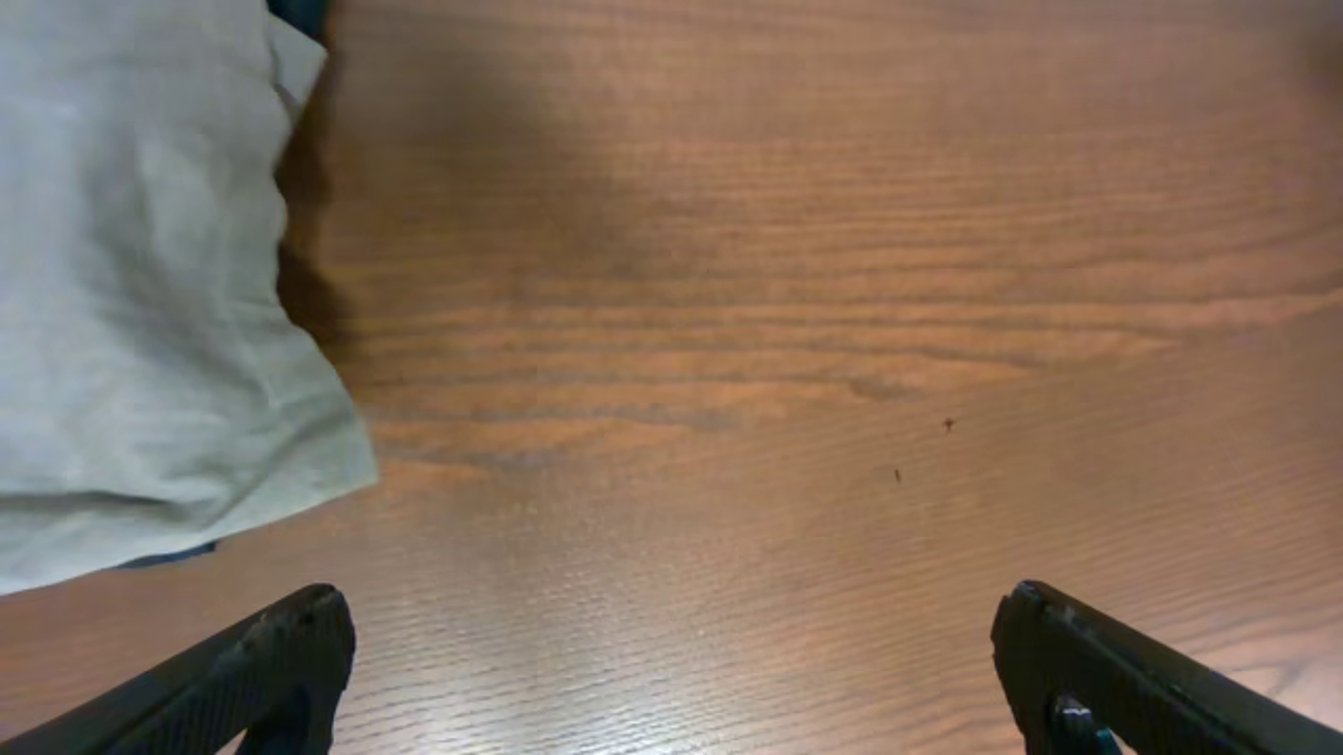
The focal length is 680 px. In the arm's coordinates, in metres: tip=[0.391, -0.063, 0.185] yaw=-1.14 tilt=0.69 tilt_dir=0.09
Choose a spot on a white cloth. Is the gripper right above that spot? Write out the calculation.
White cloth: at (183, 433)
Going straight down, the gripper lands at: (549, 544)
Gap right in the picture ≈ -0.106 m
Gap up in the picture ≈ 0.033 m
Picture right, in the arm's axes = (cos(yaw), sin(yaw)) = (cos(-1.14), sin(-1.14)) = (0.418, -0.909)
Picture up, in the arm's axes = (-sin(yaw), cos(yaw)) = (0.909, 0.418)
Move = gap right × picture right + gap up × picture up = -0.106 × (0.418, -0.909) + 0.033 × (0.909, 0.418) = (-0.014, 0.110) m
Target = tip + move = (0.391, -0.063) + (-0.014, 0.110) = (0.377, 0.047) m
Distance to move = √((-0.014)² + 0.110²) = 0.111 m
Lined up (within 0.02 m)? 0.111 ≥ 0.02, so no
